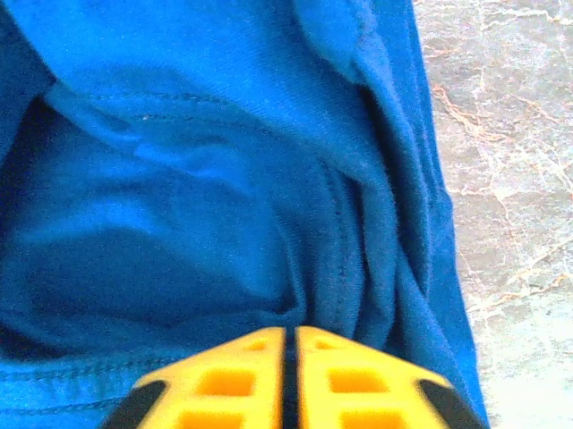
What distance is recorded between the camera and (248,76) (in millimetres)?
69

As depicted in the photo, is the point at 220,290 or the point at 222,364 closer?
the point at 222,364

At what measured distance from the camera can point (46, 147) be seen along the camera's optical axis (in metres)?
0.110

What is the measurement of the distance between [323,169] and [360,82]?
0.086 ft

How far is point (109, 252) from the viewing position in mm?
114

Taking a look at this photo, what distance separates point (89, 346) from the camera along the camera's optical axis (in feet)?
0.364

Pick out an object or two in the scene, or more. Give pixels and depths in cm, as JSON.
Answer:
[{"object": "shirt", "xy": [407, 188], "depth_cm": 8.2}, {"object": "plain blue cloth", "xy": [180, 178], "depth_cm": 11.4}]

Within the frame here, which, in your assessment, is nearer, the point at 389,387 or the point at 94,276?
the point at 389,387

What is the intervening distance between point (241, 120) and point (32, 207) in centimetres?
7.7

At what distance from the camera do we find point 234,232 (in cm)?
11.1

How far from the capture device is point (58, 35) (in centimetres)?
7.2

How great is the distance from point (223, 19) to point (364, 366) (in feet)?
0.243

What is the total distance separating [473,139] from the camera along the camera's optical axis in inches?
4.92

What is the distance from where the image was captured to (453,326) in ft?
0.392

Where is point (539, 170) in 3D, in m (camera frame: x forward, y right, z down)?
(0.124, 0.089, -0.015)

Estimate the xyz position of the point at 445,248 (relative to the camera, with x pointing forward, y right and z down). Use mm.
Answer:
(120, 53, 13)

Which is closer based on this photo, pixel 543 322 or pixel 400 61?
pixel 400 61

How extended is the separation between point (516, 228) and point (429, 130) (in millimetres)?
48
